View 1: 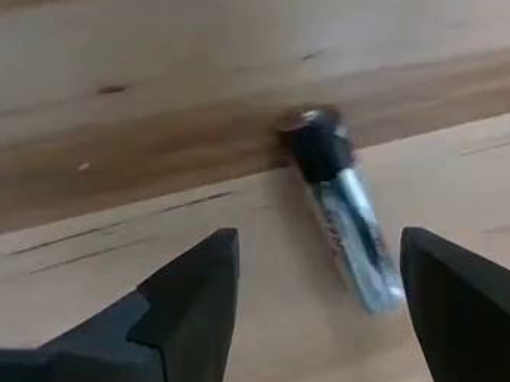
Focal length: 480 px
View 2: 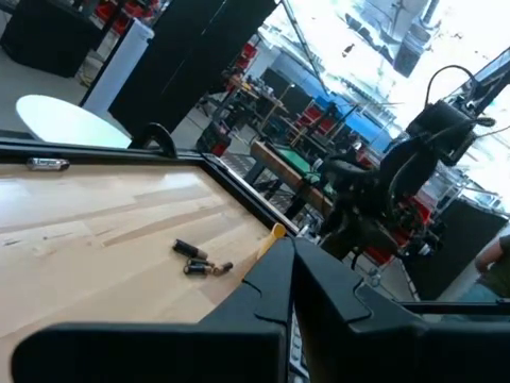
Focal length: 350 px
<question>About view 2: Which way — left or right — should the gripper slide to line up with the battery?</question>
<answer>left</answer>
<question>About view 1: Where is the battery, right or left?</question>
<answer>right</answer>
